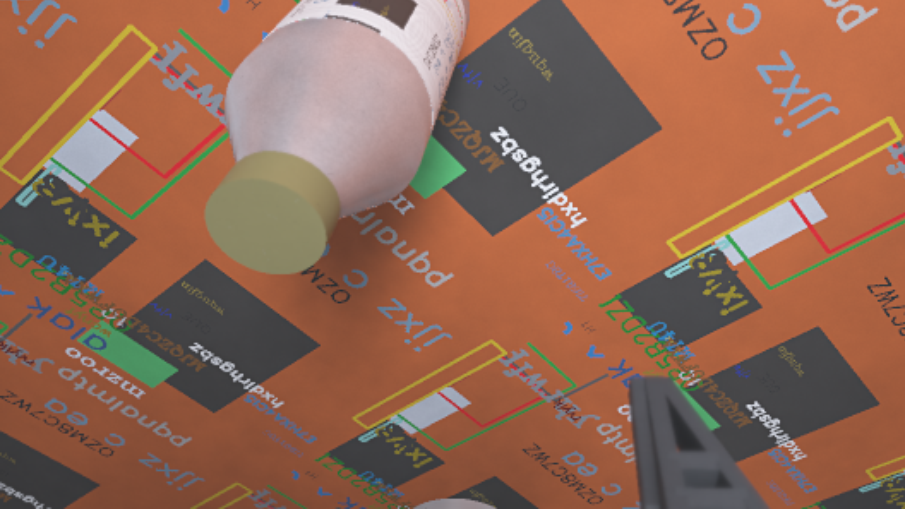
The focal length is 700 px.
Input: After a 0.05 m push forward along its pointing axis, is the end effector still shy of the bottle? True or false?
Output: true
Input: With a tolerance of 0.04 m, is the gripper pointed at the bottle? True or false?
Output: true
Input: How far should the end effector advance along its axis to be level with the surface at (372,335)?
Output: Counting only the direction the gripper points, the surface at (372,335) is ahead of the jaw tips by 0.232 m.
